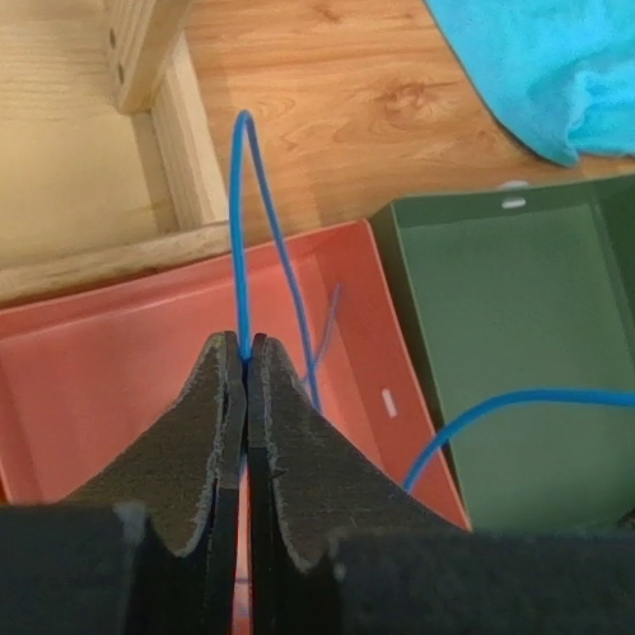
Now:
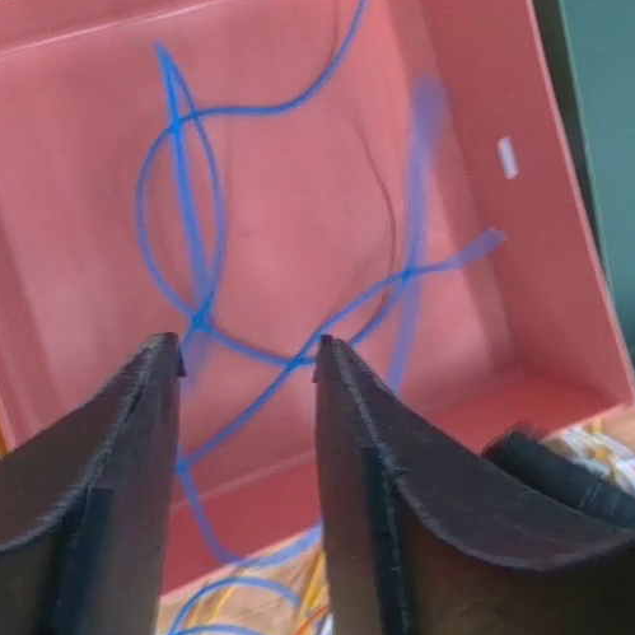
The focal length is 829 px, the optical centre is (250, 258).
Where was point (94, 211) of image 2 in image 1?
[95, 443]
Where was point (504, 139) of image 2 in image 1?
[385, 390]
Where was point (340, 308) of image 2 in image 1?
hidden
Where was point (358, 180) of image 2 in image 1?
hidden
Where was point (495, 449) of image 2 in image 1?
moved
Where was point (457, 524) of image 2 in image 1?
on the gripper
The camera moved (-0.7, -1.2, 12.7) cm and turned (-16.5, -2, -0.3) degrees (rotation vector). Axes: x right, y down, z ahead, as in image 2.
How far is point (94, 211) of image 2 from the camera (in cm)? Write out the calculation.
In image 1: (95, 443)
Lens distortion: small
Without the rotation = (95, 443) rotated by (16.5, 2, 0.3) degrees = (128, 200)
Disparity in x = 128 - 94 = 34 px
Pixels from centre = 128 - 250 = -122 px
Depth = (focal length * move right - pixels from centre * move ahead) / disparity = (829 * (-0.7) - (-122) * 12.7) / 34 = (-580.3 - (-1549.4)) / 34 = 969.1 / 34 = 28.5 cm
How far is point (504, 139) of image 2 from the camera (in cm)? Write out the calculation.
In image 1: (385, 390)
Lens distortion: small
Without the rotation = (385, 390) rotated by (16.5, 2, 0.3) degrees = (414, 150)
Disparity in x = 414 - 504 = -90 px
Pixels from centre = 414 - 250 = 164 px
Depth = (focal length * move right - pixels from centre * move ahead) / disparity = (829 * (-0.7) - 164 * 12.7) / (-90) = (-580.3 - 2082.8) / (-90) = -2663.1 / (-90) = 29.6 cm
